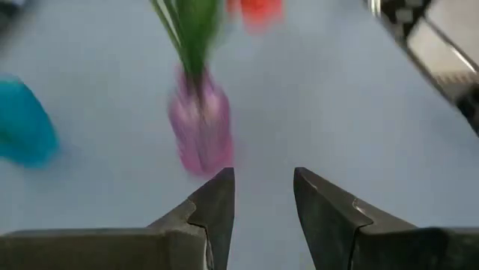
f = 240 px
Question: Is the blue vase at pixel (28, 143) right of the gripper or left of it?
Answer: For the blue vase at pixel (28, 143), it's left.

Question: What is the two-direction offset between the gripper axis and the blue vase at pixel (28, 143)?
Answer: It's 24.6 cm left and 4.1 cm down.

